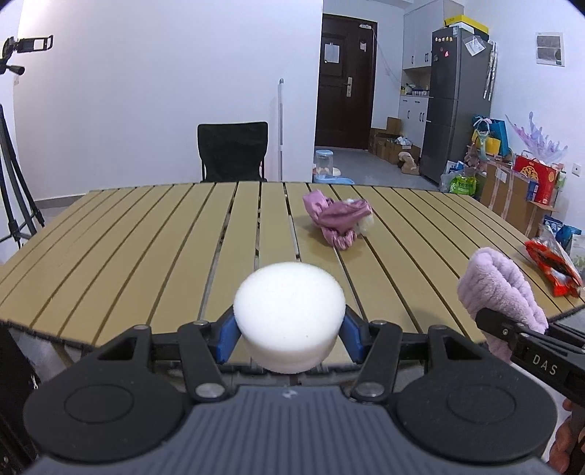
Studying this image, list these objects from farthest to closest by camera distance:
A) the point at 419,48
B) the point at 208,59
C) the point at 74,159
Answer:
the point at 419,48
the point at 74,159
the point at 208,59

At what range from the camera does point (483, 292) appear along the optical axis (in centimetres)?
18.2

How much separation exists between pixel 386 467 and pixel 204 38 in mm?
1991

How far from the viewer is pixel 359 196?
63.5 cm

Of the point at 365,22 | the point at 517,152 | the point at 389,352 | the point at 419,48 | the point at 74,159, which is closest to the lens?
the point at 389,352

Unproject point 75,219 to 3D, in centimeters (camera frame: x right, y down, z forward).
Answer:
(-50.0, -5.9, 48.3)

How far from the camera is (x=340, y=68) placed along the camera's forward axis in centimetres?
338.7

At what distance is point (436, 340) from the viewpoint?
0.082 m

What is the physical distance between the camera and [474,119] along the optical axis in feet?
6.786

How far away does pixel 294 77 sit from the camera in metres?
1.536

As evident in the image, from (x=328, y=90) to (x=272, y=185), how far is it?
3.627m

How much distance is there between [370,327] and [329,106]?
4.172m

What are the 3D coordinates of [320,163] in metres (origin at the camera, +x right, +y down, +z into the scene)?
(0.212, -0.592, 1.922)

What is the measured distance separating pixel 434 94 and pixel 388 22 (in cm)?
186.7

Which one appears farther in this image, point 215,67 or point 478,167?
point 478,167

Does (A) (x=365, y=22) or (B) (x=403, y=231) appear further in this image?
(A) (x=365, y=22)

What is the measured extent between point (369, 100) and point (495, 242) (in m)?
3.929

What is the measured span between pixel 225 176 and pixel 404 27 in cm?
398.7

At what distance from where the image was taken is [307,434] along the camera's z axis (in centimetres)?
4.5

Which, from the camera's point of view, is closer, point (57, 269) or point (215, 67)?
point (57, 269)

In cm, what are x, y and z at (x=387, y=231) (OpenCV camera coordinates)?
(17.5, -2.4, 47.6)

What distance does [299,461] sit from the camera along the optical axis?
0.125ft

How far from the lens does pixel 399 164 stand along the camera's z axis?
317.9 cm
